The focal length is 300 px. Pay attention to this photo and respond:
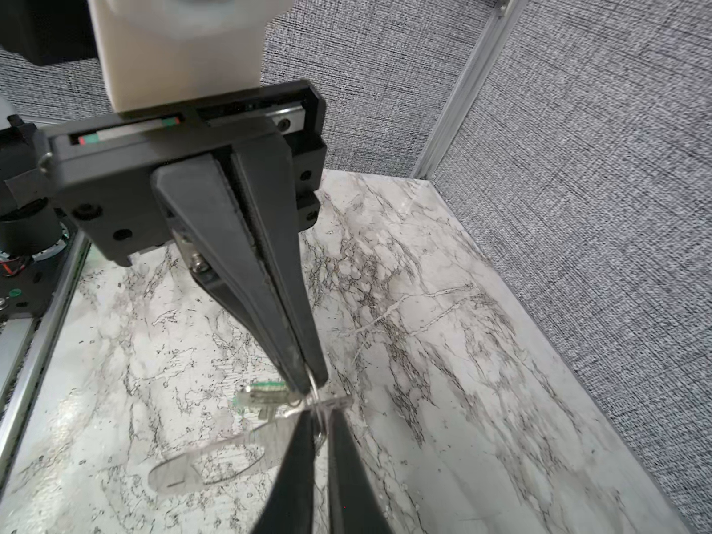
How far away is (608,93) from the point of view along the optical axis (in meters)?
0.52

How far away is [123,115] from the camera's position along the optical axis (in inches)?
3.56

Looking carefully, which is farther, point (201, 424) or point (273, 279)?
point (201, 424)

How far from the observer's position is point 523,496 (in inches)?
14.63

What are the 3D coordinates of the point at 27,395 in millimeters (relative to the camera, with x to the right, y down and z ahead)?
(-312, 115, 254)

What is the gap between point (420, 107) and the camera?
0.75m

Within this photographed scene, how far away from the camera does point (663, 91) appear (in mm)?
462

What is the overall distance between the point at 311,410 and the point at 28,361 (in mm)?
360

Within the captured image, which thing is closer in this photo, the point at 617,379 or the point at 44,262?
the point at 44,262

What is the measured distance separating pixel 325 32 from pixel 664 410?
79.0 centimetres

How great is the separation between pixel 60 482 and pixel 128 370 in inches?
3.74

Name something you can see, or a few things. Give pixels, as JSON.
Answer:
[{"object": "keyring", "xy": [205, 461]}, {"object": "green tag", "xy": [263, 397]}]

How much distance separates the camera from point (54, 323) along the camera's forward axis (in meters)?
0.30

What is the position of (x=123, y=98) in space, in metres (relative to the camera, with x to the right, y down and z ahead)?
(-0.076, -0.052, 0.088)

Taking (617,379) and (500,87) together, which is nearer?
(617,379)

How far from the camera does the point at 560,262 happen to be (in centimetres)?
59.2

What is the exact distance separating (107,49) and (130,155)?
1.04 inches

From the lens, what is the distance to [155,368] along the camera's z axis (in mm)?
308
